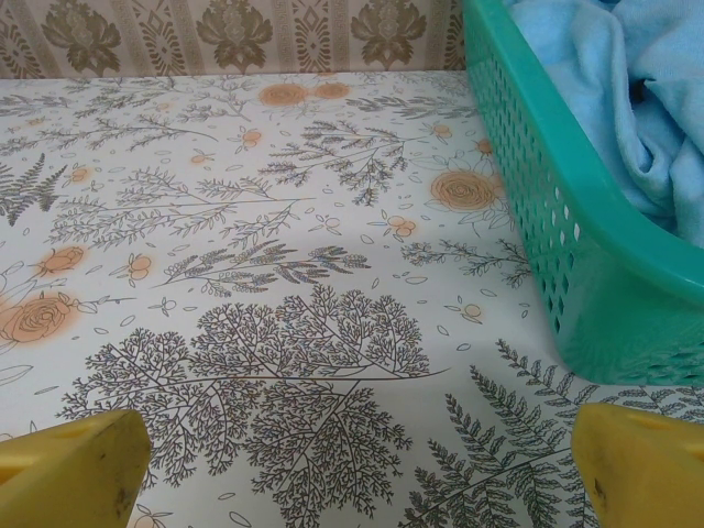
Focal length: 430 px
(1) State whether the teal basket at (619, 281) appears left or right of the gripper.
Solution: Right
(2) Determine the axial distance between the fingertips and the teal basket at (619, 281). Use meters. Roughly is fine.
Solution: 0.03 m
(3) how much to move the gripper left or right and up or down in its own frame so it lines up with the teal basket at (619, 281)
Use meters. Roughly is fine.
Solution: 0.07 m right / 0.02 m up
